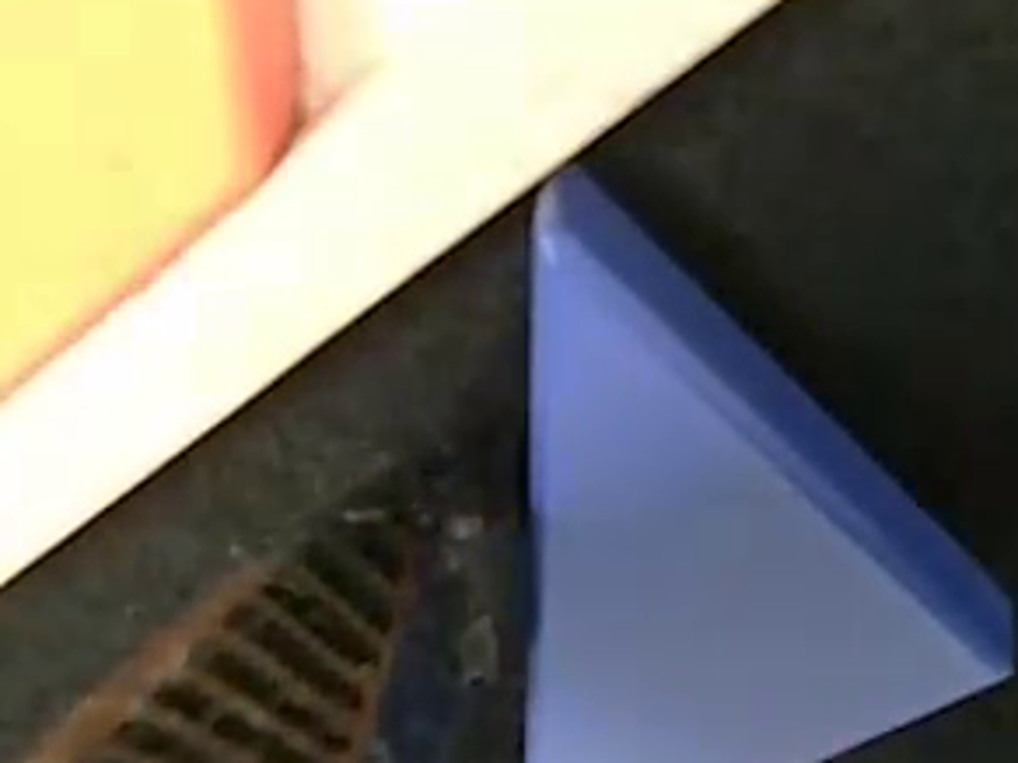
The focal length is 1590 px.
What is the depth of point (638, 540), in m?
0.111
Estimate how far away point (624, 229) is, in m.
0.100
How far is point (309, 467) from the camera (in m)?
0.115
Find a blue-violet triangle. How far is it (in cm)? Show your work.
Position in the image: (690, 565)
Endpoints: (529, 528), (946, 533)
Span in the image = sqrt((946 - 529)^2 + (533 - 528)^2) = 417 px
True span ≈ 2.9 cm
Distance = focal length * true span / span in the image = 1590 * 2.9 / 417 = 11.1 cm
